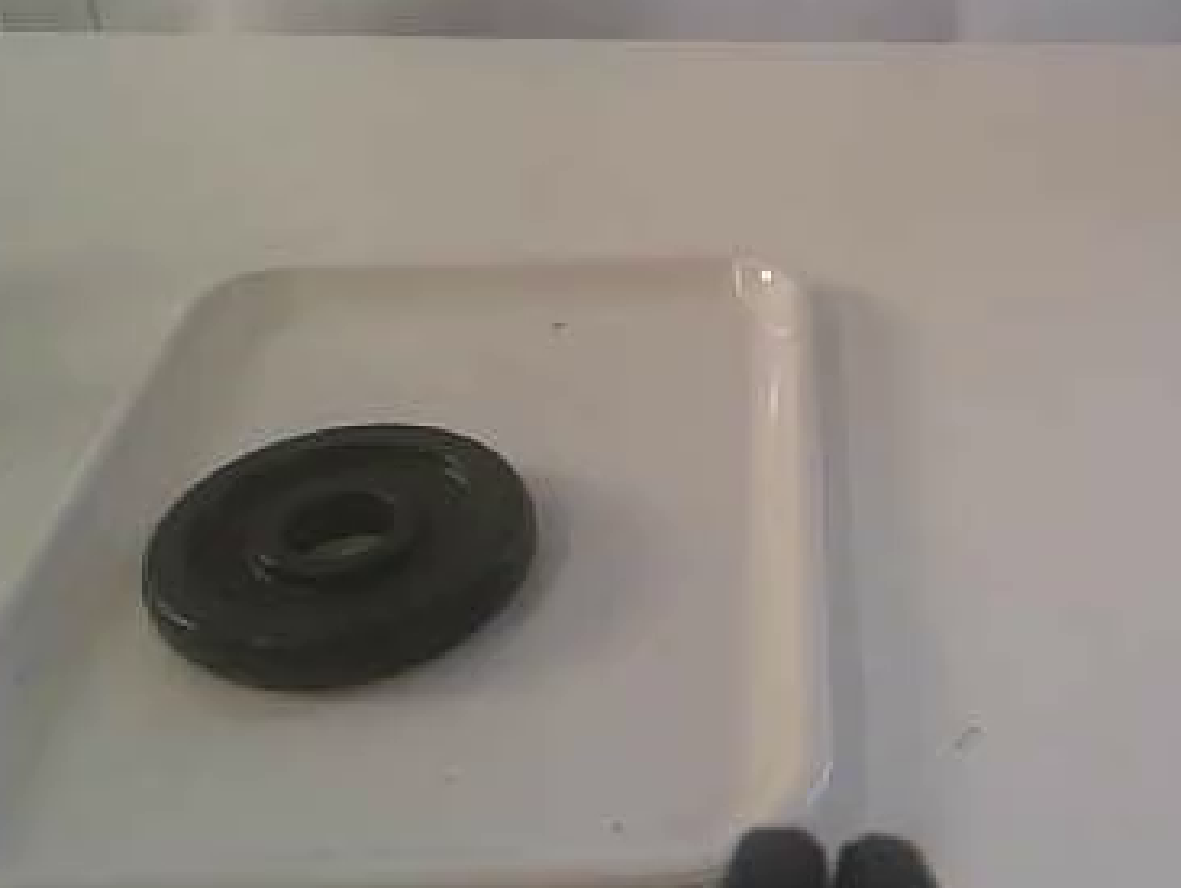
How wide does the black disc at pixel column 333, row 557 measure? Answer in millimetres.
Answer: approximately 93 mm
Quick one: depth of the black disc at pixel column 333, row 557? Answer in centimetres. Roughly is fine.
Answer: approximately 39 cm
